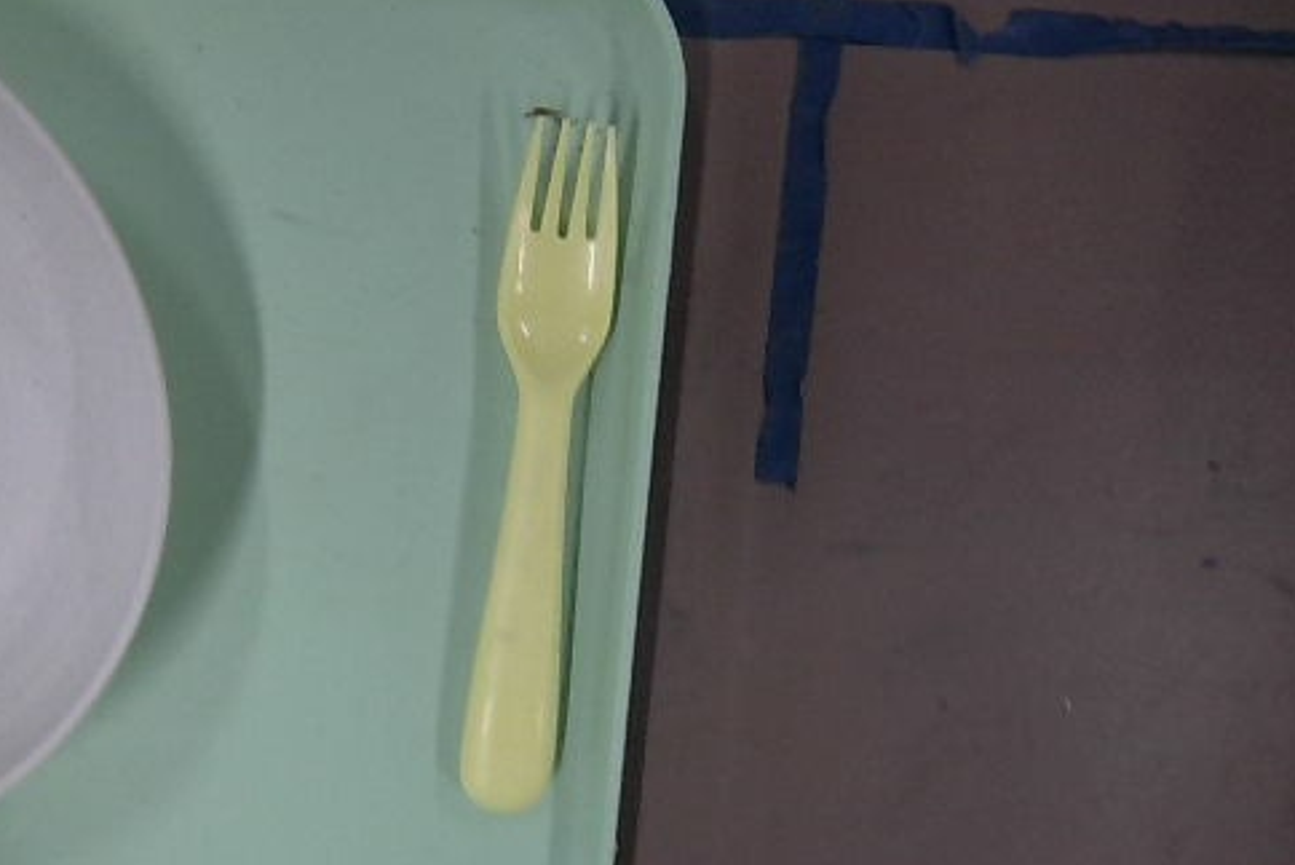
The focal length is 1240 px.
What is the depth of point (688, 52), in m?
0.269
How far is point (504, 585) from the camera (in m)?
0.284
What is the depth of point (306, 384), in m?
0.279
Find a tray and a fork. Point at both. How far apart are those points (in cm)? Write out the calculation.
Tray: pixel (287, 92), depth ≈ 26.5 cm
Fork: pixel (560, 245), depth ≈ 26.9 cm
Difference across the image ≈ 6.6 cm
Depth difference = 26.9 - 26.5 = 0.4 cm
Straight-line distance = √(difference across the image² + depth difference²) = √(6.6² + 0.4²) = 6.6 cm
